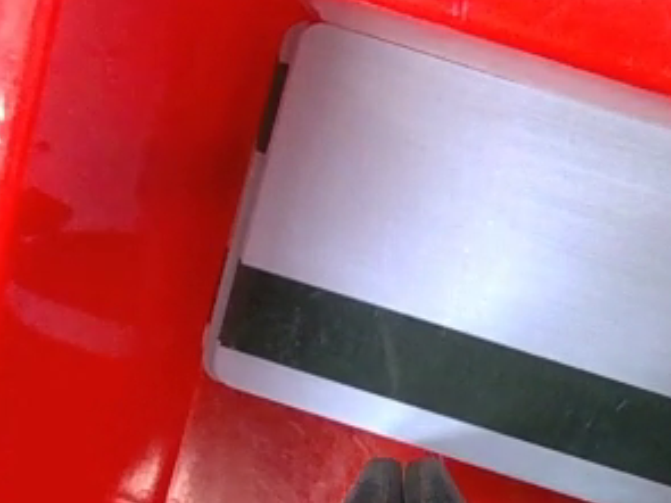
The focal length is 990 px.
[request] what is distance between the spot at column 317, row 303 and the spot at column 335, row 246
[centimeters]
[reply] about 0.9 centimeters
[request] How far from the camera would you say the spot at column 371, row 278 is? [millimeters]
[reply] about 143 millimeters
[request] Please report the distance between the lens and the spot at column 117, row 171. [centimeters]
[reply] about 11.6 centimeters
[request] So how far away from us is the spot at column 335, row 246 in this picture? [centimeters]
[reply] about 14.5 centimeters
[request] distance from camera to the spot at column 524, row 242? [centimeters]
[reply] about 13.9 centimeters
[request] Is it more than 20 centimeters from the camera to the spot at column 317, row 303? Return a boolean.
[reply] false
